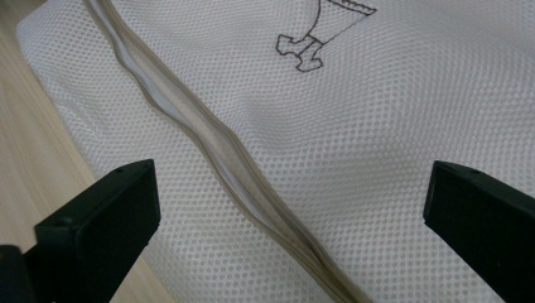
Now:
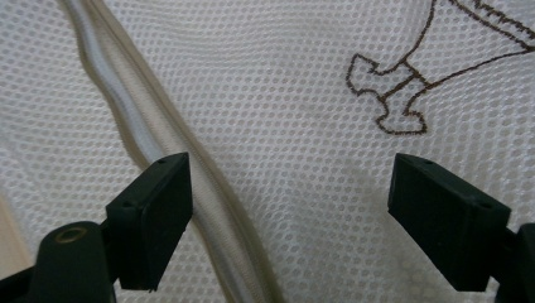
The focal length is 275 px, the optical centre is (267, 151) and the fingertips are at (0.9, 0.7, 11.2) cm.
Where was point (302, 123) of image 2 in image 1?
[252, 74]
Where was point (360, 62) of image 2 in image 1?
[282, 38]
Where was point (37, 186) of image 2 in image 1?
[97, 134]
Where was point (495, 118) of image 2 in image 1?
[359, 52]
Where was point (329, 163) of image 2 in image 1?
[271, 92]
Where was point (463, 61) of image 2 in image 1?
[339, 28]
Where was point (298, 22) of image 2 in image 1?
[244, 23]
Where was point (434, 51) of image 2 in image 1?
[324, 26]
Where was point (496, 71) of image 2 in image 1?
[355, 30]
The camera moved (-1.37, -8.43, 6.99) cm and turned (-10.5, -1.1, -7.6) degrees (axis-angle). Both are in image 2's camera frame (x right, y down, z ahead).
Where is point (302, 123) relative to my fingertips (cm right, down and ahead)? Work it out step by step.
Same point in image 1: (252, 74)
Lens distortion: small
Corrected for the turn = (252, 74) rotated by (10.5, 1.1, 7.6) degrees = (271, 15)
Disparity in y = 15 - 123 = -108 px
Pixels from centre = 15 - 151 = -136 px
Depth = (focal length * move down - pixels from centre * move ahead) / disparity = (275 * (-8.43) - (-136) * 6.99) / (-108) = (-2318.25 - (-950.64)) / (-108) = -1367.61 / (-108) = 12.7 cm
Right of the camera = (x - centre x) * depth / focal length = (302 - 267) * 12.7 / 275 = 1.6 cm
Down from the camera = (y - centre y) * depth / focal length = (123 - 151) * 12.7 / 275 = -1.3 cm
From the fingertips = (right, down, depth) - fingertips = (1.6, -1.3, 12.7) - (0.9, 0.7, 11.2) = (0.7, -2.0, 1.5) cm
Is that point where the fingertips would close? no
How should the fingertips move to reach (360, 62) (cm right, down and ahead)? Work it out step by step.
Same point in image 1: (282, 38)
Lens distortion: small
Corrected for the turn = (282, 38) rotated by (10.5, 1.1, 7.6) degrees = (309, -23)
Disparity in y = -23 - 62 = -85 px
Pixels from centre = -23 - 151 = -174 px
Depth = (focal length * move down - pixels from centre * move ahead) / disparity = (275 * (-8.43) - (-174) * 6.99) / (-85) = (-2318.25 - (-1216.26)) / (-85) = -1101.99 / (-85) = 13.0 cm
Right of the camera = (x - centre x) * depth / focal length = (360 - 267) * 13.0 / 275 = 4.4 cm
Down from the camera = (y - centre y) * depth / focal length = (62 - 151) * 13.0 / 275 = -4.2 cm
From the fingertips = (right, down, depth) - fingertips = (4.4, -4.2, 13.0) - (0.9, 0.7, 11.2) = (3.5, -4.9, 1.8) cm
Is that point where the fingertips would close? no
